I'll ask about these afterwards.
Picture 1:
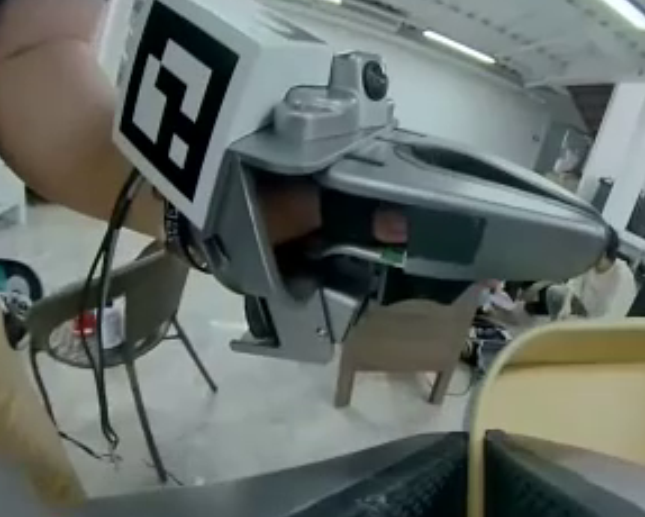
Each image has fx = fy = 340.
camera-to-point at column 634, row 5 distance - 2.1 m
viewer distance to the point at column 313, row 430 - 1.3 m
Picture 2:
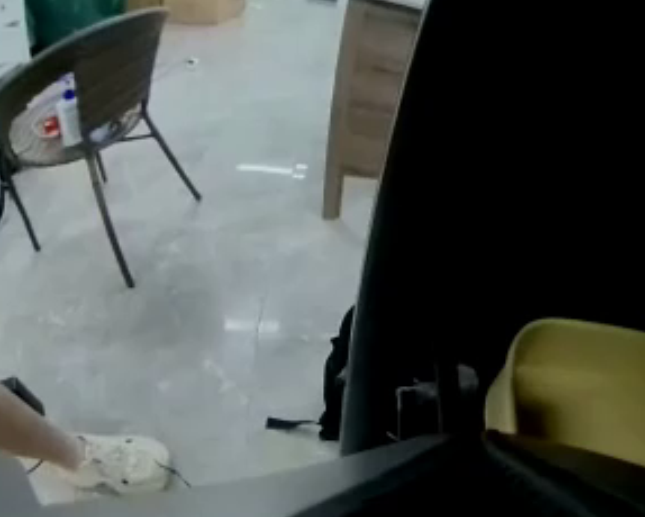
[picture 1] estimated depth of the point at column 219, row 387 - 1.4 m
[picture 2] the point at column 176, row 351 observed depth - 1.0 m
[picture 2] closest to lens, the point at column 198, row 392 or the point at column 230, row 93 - The point at column 198, row 392
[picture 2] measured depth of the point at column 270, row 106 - 2.0 m
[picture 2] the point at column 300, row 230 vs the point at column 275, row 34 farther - The point at column 275, row 34
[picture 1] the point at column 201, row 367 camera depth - 1.3 m
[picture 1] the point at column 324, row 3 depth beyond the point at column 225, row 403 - 4.6 m
